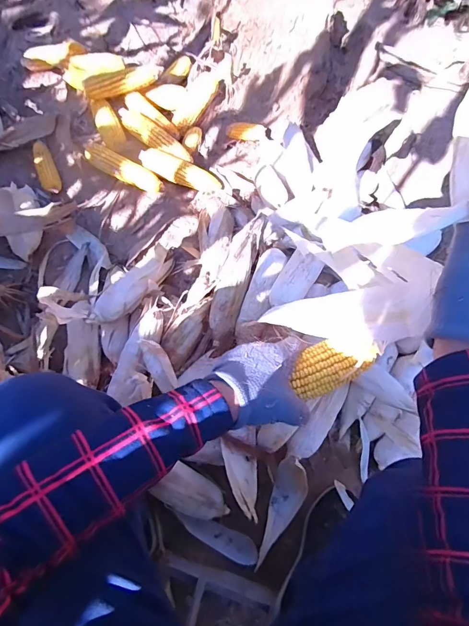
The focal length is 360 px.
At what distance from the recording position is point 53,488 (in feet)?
0.802

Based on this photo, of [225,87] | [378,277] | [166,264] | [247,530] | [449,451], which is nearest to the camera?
[449,451]

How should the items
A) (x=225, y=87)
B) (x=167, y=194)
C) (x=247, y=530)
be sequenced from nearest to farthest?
(x=247, y=530), (x=167, y=194), (x=225, y=87)

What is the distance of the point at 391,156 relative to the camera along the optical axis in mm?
793

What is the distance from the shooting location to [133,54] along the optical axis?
3.325ft

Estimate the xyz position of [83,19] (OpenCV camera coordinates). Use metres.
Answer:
(-0.436, -0.844, 1.030)

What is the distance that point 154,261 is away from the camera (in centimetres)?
72.7

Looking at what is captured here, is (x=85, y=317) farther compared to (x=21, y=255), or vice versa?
(x=21, y=255)

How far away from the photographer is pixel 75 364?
0.657 meters

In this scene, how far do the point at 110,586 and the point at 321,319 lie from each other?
315mm

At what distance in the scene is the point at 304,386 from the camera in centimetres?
36.3

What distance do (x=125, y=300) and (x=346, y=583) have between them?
0.542 metres

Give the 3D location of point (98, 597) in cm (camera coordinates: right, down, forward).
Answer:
(-11.7, 24.4, 30.6)

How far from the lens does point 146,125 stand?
854 mm

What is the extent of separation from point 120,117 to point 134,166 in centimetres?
14.8

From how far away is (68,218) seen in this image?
2.519 ft

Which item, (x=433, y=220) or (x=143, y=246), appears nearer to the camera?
(x=433, y=220)

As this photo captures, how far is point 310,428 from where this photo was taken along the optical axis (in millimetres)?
646

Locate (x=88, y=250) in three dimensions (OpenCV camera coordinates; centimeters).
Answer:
(-32.5, -14.0, 79.8)

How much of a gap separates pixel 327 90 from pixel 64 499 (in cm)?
109.5

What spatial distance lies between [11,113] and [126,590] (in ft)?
3.513

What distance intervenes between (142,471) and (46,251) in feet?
2.216

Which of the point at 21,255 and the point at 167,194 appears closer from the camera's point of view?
the point at 21,255
